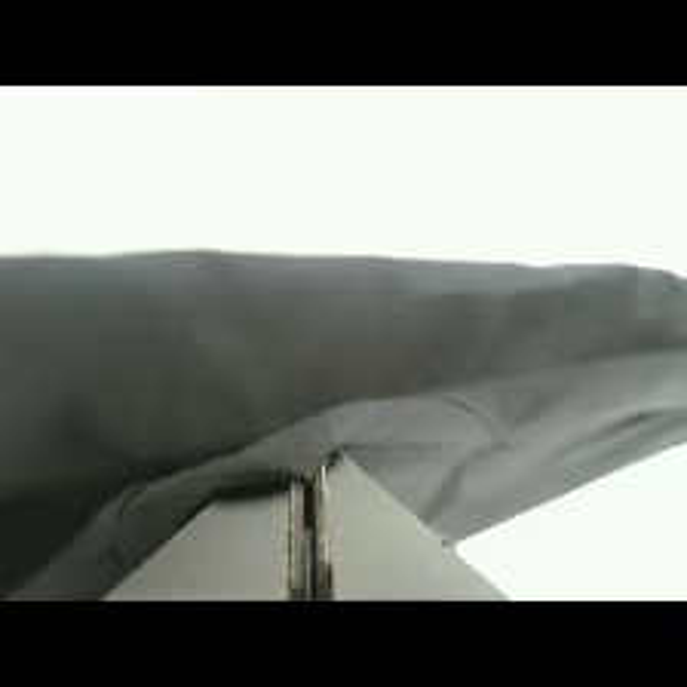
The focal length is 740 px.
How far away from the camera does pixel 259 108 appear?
219 millimetres

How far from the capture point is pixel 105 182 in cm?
19.7

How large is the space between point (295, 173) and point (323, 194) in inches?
0.56

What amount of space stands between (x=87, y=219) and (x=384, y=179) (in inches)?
4.34

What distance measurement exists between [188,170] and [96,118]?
0.031 metres

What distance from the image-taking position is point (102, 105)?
0.620ft

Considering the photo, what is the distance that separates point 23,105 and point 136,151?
3.2 centimetres

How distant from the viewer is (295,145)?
0.763 ft

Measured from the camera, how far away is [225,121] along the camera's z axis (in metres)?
0.213

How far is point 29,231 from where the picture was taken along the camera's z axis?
188 millimetres

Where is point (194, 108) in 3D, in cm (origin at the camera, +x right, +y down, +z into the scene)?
(-3.5, -6.9, 20.6)

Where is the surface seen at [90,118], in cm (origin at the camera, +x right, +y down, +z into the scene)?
(-5.9, -6.1, 18.8)

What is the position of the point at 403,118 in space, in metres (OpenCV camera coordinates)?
(0.029, -0.083, 0.257)

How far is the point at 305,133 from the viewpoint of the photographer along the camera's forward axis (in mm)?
233

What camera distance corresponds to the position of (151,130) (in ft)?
0.656

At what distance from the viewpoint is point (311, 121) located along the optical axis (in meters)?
0.233
